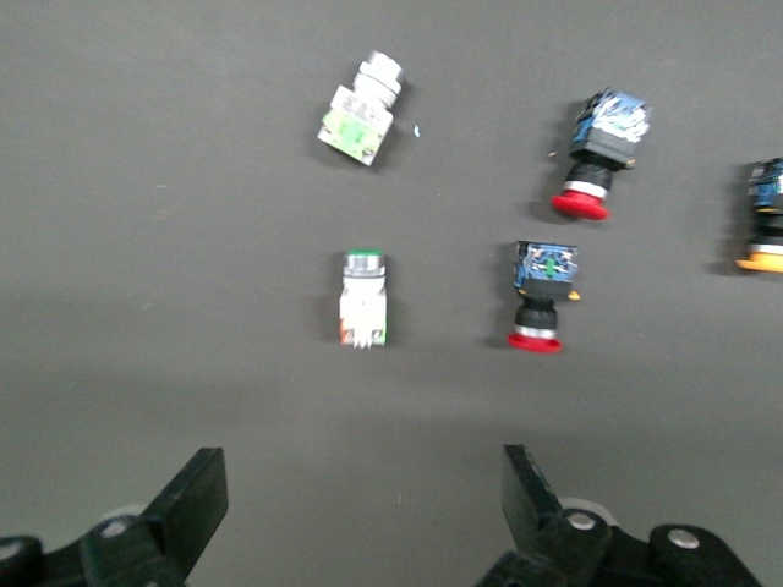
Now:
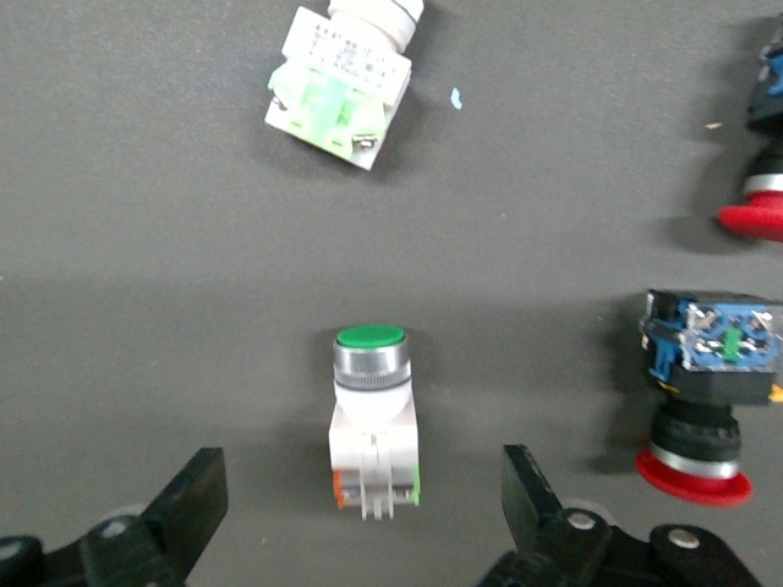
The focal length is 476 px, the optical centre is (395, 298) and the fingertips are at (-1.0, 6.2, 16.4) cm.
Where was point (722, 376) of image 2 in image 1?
[545, 282]
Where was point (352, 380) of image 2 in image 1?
[354, 272]
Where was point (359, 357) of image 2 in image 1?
[358, 260]
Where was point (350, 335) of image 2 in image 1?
[353, 251]
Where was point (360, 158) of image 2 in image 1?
[365, 159]
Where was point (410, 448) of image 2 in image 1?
[382, 310]
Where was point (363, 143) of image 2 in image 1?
[367, 152]
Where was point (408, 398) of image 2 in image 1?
[382, 285]
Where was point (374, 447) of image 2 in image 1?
[363, 307]
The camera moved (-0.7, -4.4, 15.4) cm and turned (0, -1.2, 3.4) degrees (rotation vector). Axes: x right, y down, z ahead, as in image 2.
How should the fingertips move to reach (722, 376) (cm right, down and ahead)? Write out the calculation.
Match in image 1: (545, 282)
Lens distortion: small
Corrected for the turn = (545, 282) rotated by (0, 1.2, -3.4) degrees = (555, 273)
Shift in x = 555 - 722 = -167 px
Pixels from centre = 555 - 395 = 160 px
Depth = (focal length · move right - pixels from centre · move ahead) / shift = (476 · (-0.7) - 160 · 15.4) / (-167) = (-333.2 - 2464) / (-167) = -2797.2 / (-167) = 16.7 cm
Right of the camera = (x - centre x) · depth / focal length = (722 - 395) · 16.7 / 476 = 11.5 cm
Down from the camera = (y - centre y) · depth / focal length = (376 - 298) · 16.7 / 476 = 2.7 cm
Offset = (right, down, depth) - fingertips = (11.5, 2.7, 16.7) - (-1.0, 6.2, 16.4) = (12.5, -3.5, 0.3) cm
Between the fingers? no
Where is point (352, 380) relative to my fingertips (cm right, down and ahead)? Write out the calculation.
Match in image 1: (354, 272)
Lens distortion: small
Corrected for the turn = (354, 272) rotated by (0, 1.2, -3.4) degrees = (363, 274)
Shift in y = 274 - 380 = -106 px
Pixels from centre = 274 - 298 = -24 px
Depth = (focal length · move down - pixels from centre · move ahead) / shift = (476 · (-4.4) - (-24) · 15.4) / (-106) = (-2094.4 - (-369.6)) / (-106) = -1724.8 / (-106) = 16.3 cm
Right of the camera = (x - centre x) · depth / focal length = (352 - 395) · 16.3 / 476 = -1.5 cm
Down from the camera = (y - centre y) · depth / focal length = (380 - 298) · 16.3 / 476 = 2.8 cm
Offset = (right, down, depth) - fingertips = (-1.5, 2.8, 16.3) - (-1.0, 6.2, 16.4) = (-0.5, -3.4, -0.1) cm
Between the fingers? no
